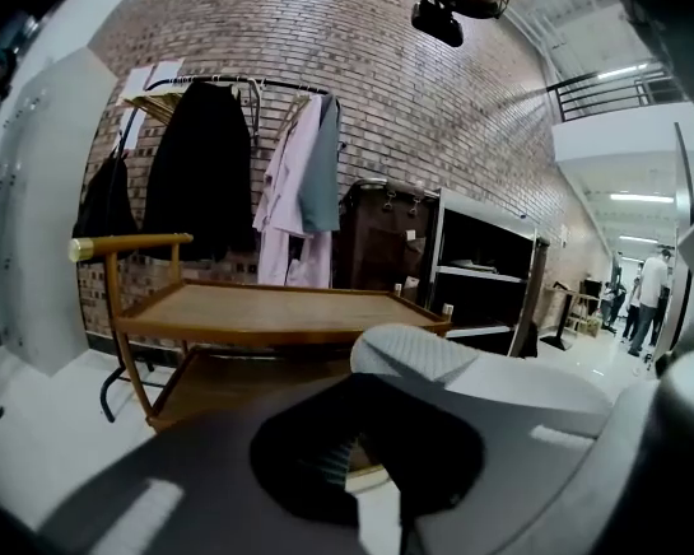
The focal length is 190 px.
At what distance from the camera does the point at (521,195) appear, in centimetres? 140.4 cm
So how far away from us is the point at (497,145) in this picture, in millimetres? 1230 mm
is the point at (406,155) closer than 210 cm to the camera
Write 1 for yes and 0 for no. 1
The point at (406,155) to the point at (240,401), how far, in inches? 55.3 in
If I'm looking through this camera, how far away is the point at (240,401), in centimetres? 38.1 cm
